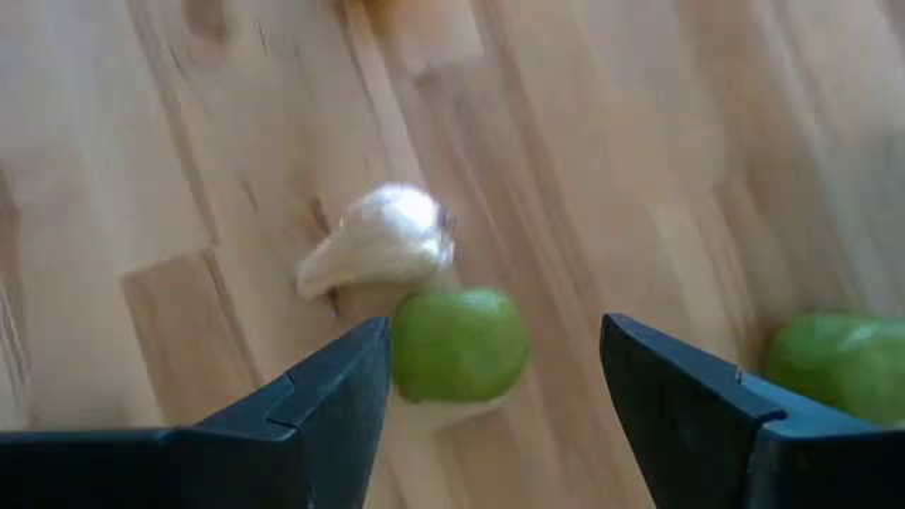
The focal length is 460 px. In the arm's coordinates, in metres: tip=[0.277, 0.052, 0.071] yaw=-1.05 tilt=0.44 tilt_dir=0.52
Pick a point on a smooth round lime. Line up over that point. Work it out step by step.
Smooth round lime: at (457, 332)
Where the gripper would land: (492, 321)
Offset right in the picture ≈ -0.011 m
Offset up in the picture ≈ -0.004 m
Picture right, in the arm's axes = (cos(yaw), sin(yaw)) = (cos(-1.05), sin(-1.05)) = (0.498, -0.867)
Picture up, in the arm's axes = (-sin(yaw), cos(yaw)) = (0.867, 0.498)
Move = offset right × picture right + offset up × picture up = -0.011 × (0.498, -0.867) + (-0.004) × (0.867, 0.498) = (-0.009, 0.008) m
Target = tip + move = (0.277, 0.052) + (-0.009, 0.008) = (0.268, 0.060) m
Length of the move = √((-0.009)² + 0.008²) = 0.012 m
Lined up before moving (within 0.02 m)? 0.012 < 0.02, so yes
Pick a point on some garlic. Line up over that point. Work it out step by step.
Garlic: at (390, 246)
Where the gripper would land: (492, 321)
Offset right in the picture ≈ -0.034 m
Offset up in the picture ≈ 0.025 m
Picture right, in the arm's axes = (cos(yaw), sin(yaw)) = (cos(-1.05), sin(-1.05)) = (0.498, -0.867)
Picture up, in the arm's axes = (-sin(yaw), cos(yaw)) = (0.867, 0.498)
Move = offset right × picture right + offset up × picture up = -0.034 × (0.498, -0.867) + 0.025 × (0.867, 0.498) = (0.005, 0.042) m
Target = tip + move = (0.277, 0.052) + (0.005, 0.042) = (0.282, 0.094) m
Length of the move = √(0.005² + 0.042²) = 0.042 m
Lined up before moving (within 0.02 m)? 0.042 ≥ 0.02, so no
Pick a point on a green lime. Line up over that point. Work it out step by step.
Green lime: at (837, 352)
Where the gripper would land: (492, 321)
Offset right in the picture ≈ 0.124 m
Offset up in the picture ≈ -0.012 m
Picture right, in the arm's axes = (cos(yaw), sin(yaw)) = (cos(-1.05), sin(-1.05)) = (0.498, -0.867)
Picture up, in the arm's axes = (-sin(yaw), cos(yaw)) = (0.867, 0.498)
Move = offset right × picture right + offset up × picture up = 0.124 × (0.498, -0.867) + (-0.012) × (0.867, 0.498) = (0.051, -0.113) m
Target = tip + move = (0.277, 0.052) + (0.051, -0.113) = (0.328, -0.061) m
Length of the move = √(0.051² + (-0.113)²) = 0.124 m
Lined up before moving (within 0.02 m)? 0.124 ≥ 0.02, so no
